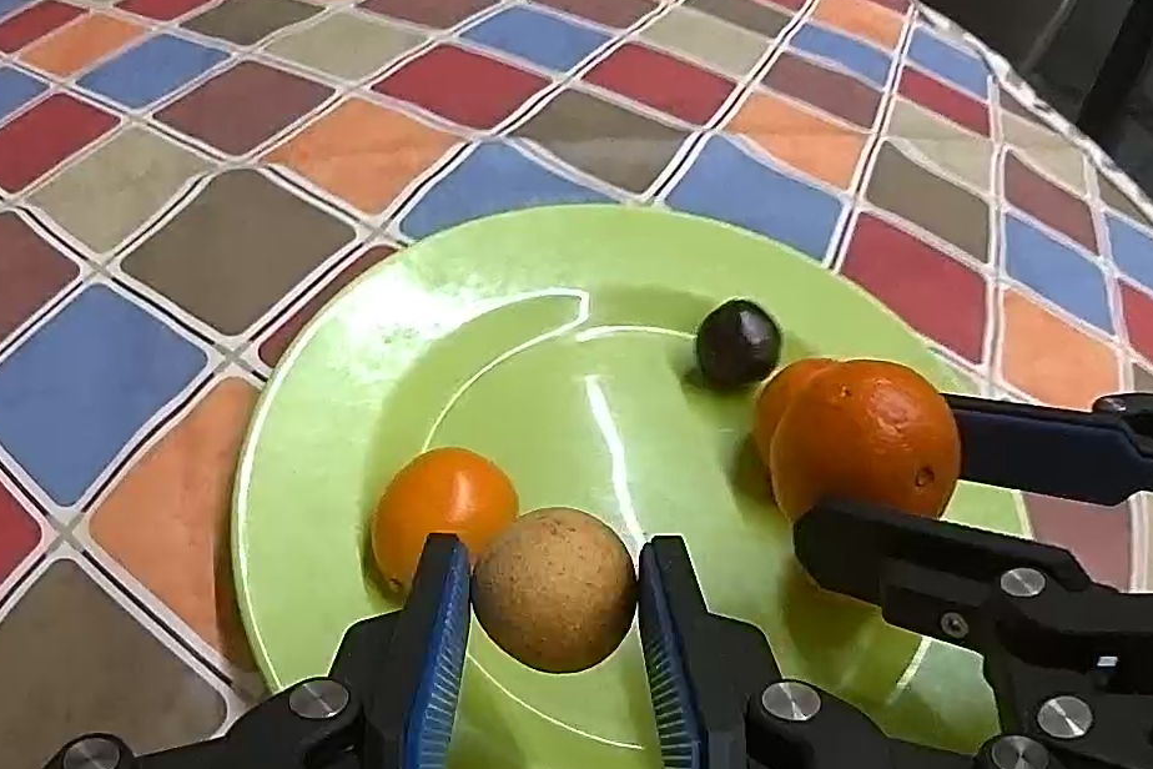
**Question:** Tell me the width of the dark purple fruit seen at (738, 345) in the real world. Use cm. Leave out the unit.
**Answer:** 2.6

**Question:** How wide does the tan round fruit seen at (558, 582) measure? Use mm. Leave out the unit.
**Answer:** 26

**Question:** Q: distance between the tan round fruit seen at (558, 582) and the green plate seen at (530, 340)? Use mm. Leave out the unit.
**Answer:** 127

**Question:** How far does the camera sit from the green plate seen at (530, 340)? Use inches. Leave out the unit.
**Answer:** 9.2

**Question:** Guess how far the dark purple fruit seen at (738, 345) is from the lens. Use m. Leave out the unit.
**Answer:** 0.224

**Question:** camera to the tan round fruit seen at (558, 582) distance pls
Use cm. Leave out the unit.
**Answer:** 11.5

